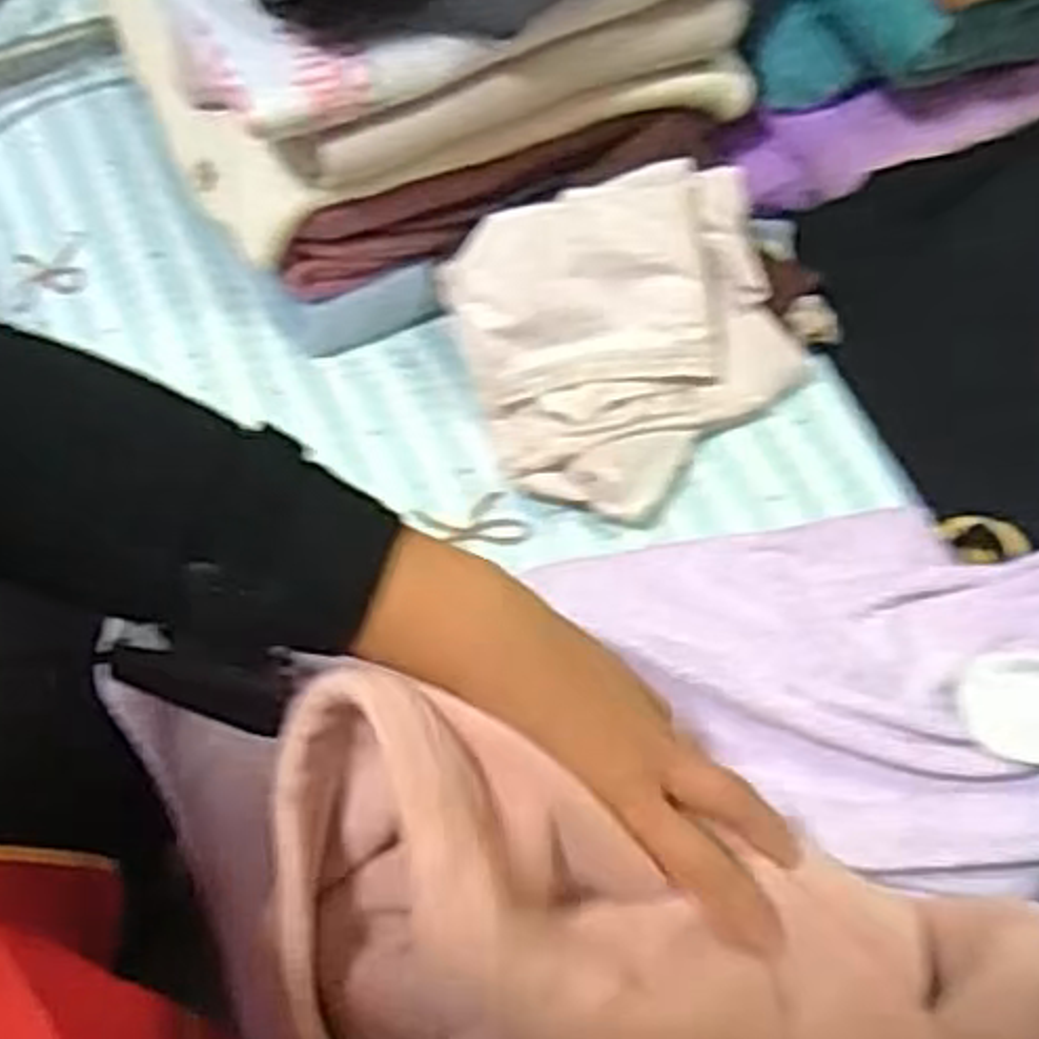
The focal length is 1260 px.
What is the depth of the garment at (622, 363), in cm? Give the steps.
Edge pixels: (527, 205), (646, 524)
True size ≈ 18.2 cm
Apparent size = sqrt((646 - 527)^2 + (524 - 205)^2) = 340 px
Depth = focal length * true size / apparent size = 1260 * 18.2 / 340 = 67.4 cm
